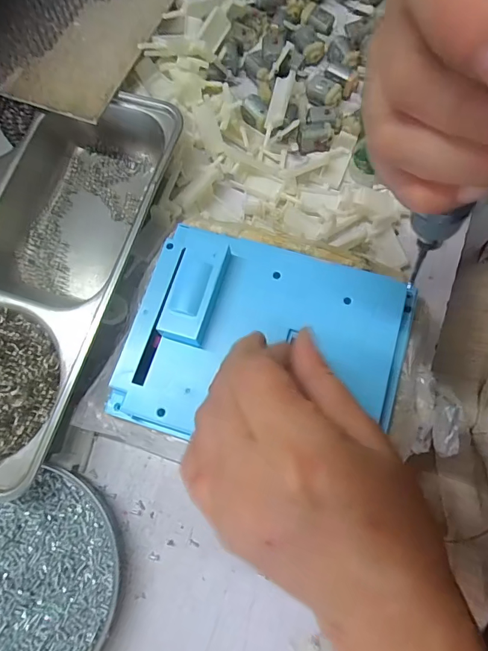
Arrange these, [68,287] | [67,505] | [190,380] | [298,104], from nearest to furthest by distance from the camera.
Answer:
[190,380] < [67,505] < [68,287] < [298,104]

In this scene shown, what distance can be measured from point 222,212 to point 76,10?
0.647 ft

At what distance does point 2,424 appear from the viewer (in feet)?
0.817

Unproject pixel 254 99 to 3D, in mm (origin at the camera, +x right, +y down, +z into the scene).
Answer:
(8, -182, 333)

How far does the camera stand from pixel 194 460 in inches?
7.27

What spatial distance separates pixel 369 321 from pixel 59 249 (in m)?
0.233

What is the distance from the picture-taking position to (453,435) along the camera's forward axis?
0.234 meters

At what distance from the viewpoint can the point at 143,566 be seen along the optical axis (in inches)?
10.44

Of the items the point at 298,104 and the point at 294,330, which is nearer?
the point at 294,330

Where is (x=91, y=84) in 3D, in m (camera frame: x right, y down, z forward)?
(-0.112, -0.177, 0.304)

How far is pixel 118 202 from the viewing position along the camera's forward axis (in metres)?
0.323

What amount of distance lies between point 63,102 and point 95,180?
0.184 ft

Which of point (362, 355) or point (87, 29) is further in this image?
point (87, 29)

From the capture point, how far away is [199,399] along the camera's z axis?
0.230 metres

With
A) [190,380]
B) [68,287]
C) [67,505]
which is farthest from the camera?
[68,287]

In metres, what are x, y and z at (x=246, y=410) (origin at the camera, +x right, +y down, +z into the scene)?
(0.001, 0.032, 0.157)

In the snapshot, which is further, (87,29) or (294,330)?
(87,29)

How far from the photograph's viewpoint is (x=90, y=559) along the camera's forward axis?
0.850 feet

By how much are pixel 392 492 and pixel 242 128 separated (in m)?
0.280

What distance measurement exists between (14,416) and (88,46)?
279 millimetres

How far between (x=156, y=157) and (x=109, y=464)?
23.4 cm

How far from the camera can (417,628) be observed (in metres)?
0.145

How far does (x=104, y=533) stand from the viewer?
0.262m
